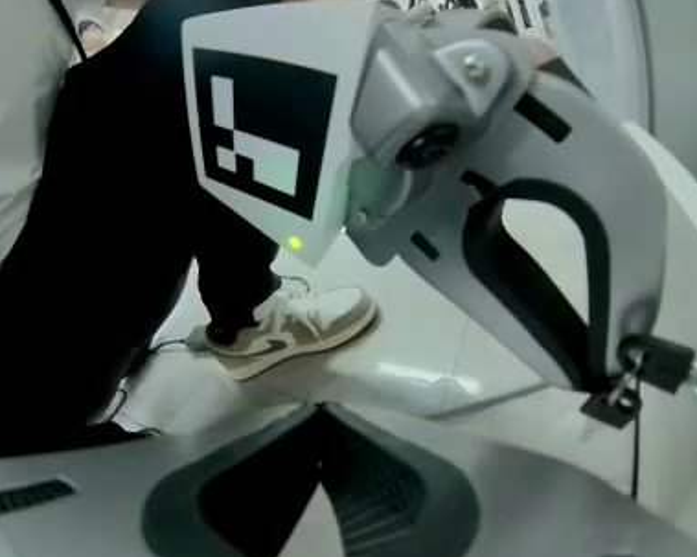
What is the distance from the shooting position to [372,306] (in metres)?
0.408

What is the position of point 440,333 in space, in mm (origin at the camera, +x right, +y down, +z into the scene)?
(117, 71, 346)

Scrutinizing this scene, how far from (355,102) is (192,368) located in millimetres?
549

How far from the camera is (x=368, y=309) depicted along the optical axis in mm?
402

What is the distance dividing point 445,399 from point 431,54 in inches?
11.92

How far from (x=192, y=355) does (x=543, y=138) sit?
1.992ft

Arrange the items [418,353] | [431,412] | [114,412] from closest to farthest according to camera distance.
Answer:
[431,412]
[418,353]
[114,412]

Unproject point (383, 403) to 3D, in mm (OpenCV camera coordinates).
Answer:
(41, 143, 306)

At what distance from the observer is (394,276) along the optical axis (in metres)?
0.459

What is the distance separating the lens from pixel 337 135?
0.082 m

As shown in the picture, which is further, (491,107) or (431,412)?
(431,412)

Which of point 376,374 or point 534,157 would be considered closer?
point 534,157

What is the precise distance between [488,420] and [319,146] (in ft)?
0.941

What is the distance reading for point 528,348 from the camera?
0.118 meters

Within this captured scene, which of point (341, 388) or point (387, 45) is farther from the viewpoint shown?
point (341, 388)

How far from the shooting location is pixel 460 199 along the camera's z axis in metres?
0.104

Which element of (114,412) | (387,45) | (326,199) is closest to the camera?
(387,45)

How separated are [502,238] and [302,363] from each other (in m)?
0.341

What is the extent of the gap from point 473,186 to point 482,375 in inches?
9.93

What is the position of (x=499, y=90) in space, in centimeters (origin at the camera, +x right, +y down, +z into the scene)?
(4.5, -5.3, 6.5)

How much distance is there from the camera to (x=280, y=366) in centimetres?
40.4

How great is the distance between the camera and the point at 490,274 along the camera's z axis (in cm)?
11.4

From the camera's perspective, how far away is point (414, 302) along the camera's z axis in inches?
15.82
